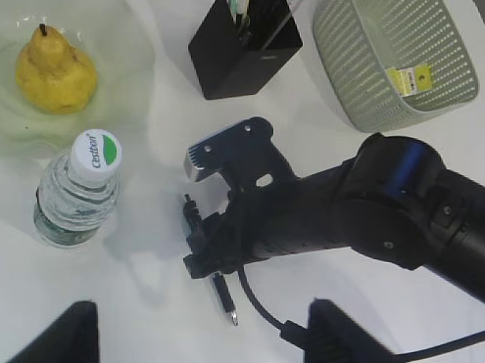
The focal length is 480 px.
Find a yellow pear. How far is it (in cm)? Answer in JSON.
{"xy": [55, 72], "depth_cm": 43.8}
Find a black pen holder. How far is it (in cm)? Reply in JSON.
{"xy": [243, 53], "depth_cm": 48.2}
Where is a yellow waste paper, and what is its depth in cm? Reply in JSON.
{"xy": [414, 78], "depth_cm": 66.1}
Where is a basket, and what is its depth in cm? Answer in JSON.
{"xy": [370, 48], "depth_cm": 56.2}
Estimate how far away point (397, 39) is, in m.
0.697
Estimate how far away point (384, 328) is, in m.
0.570
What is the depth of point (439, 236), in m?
0.267
